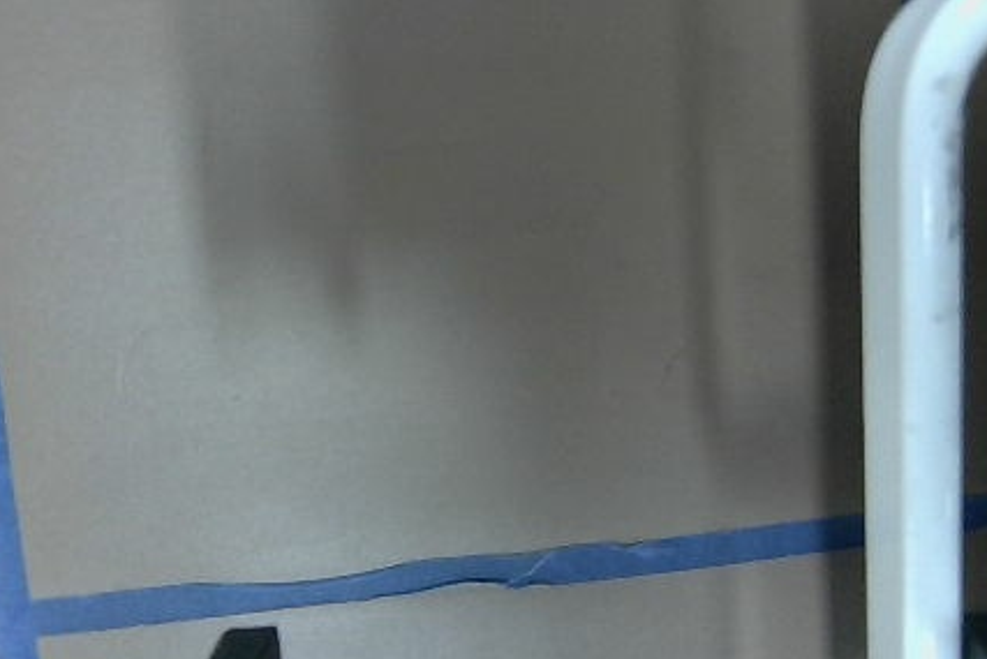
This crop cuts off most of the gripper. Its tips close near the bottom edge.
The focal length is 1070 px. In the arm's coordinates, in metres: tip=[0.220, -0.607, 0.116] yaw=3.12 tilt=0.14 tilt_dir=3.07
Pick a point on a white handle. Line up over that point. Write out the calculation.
White handle: at (925, 58)
Where the gripper would land: (505, 426)
Gap right in the picture ≈ 0.044 m
Gap up in the picture ≈ 0.085 m
Picture right, in the arm's axes = (cos(yaw), sin(yaw)) = (cos(3.12), sin(3.12)) = (-1.000, 0.022)
Picture up, in the arm's axes = (-sin(yaw), cos(yaw)) = (-0.022, -1.000)
Move = gap right × picture right + gap up × picture up = 0.044 × (-1.000, 0.022) + 0.085 × (-0.022, -1.000) = (-0.046, -0.084) m
Target = tip + move = (0.220, -0.607) + (-0.046, -0.084) = (0.174, -0.691) m
Distance to move = √((-0.046)² + (-0.084)²) = 0.096 m
Lined up to begin with (within 0.02 m)? 0.096 ≥ 0.02, so no
